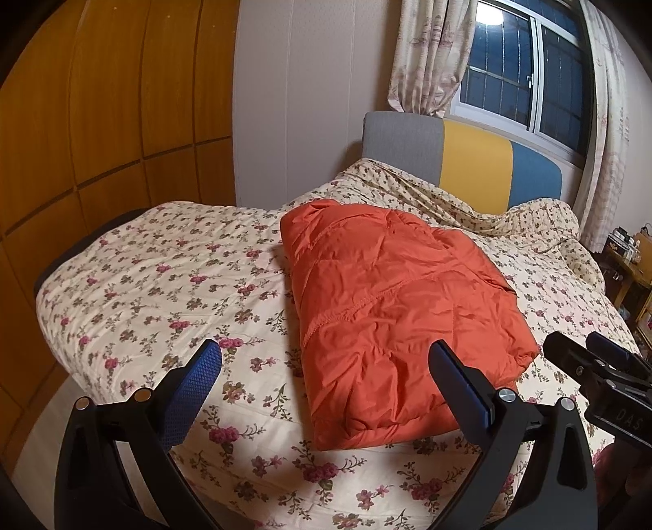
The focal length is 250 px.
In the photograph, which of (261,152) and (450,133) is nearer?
(450,133)

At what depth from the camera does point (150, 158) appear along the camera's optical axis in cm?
91.4

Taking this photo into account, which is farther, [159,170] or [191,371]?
[159,170]

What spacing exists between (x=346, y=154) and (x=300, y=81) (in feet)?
1.881

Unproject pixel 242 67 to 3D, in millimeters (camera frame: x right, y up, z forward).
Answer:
(-570, 1393, 1211)

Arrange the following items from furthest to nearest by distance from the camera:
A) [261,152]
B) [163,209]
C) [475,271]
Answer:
1. [261,152]
2. [163,209]
3. [475,271]

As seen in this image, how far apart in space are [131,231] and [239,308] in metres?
0.493

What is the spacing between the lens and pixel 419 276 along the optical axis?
0.250 m

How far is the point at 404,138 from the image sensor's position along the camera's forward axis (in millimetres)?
1010

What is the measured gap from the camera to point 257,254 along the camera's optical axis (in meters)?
0.467

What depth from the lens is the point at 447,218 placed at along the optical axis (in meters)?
1.018

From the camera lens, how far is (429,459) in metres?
0.178

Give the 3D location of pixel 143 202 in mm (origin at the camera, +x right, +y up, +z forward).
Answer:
(-897, 342, 956)

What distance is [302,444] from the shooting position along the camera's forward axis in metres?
0.195

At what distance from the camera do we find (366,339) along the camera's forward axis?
0.209m

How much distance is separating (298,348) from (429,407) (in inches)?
6.79

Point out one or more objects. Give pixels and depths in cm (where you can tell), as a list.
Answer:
- wooden wardrobe [102,122]
- floral quilt [162,294]: 36.1 cm
- curtained window [518,77]
- orange quilted jacket [390,309]: 22.4 cm

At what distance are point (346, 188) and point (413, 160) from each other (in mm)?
402
